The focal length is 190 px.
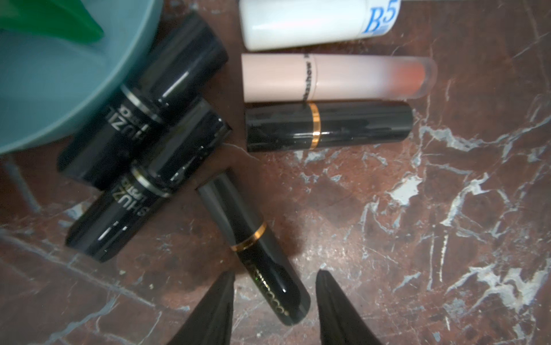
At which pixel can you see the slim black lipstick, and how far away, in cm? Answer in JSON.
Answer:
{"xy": [253, 245], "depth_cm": 8.6}

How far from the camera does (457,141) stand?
119 mm

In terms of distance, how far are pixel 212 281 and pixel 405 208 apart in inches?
4.76

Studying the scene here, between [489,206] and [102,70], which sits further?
[489,206]

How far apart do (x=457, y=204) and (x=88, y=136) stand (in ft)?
0.651

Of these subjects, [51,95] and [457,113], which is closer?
[51,95]

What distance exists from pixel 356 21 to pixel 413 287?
152 millimetres

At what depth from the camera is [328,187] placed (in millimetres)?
109

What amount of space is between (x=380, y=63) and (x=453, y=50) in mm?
62

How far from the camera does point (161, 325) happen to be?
0.341ft

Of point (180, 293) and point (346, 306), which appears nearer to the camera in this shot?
point (346, 306)

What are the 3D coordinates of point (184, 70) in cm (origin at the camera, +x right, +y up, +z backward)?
(-3.5, 3.6, -7.5)

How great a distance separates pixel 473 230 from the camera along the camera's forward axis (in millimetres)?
130

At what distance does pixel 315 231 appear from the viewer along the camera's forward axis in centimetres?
11.1

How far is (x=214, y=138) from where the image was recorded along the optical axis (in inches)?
3.16

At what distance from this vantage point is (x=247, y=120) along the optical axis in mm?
81

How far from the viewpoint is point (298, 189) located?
0.106 m

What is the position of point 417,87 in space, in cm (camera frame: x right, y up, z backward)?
(7.0, 3.9, -9.5)
